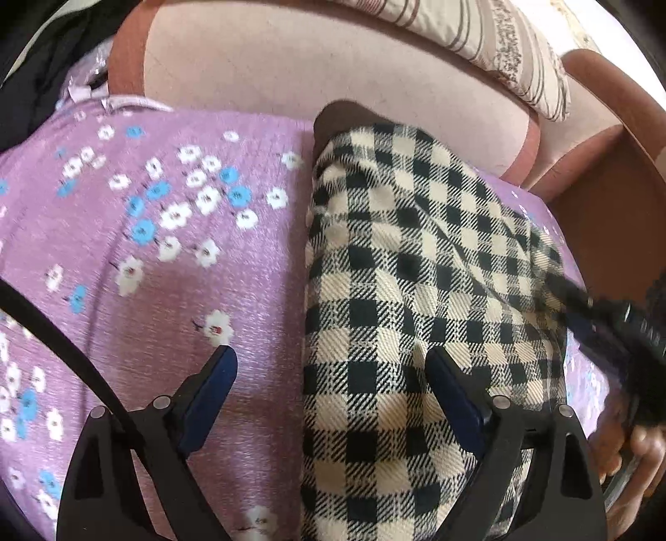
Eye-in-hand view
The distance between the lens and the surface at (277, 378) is 148 mm.
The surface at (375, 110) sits 293 mm from the camera.
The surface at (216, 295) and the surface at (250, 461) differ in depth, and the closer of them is the surface at (250, 461).
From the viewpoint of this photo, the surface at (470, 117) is 302 mm away.
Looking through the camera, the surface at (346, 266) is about 127 mm away.
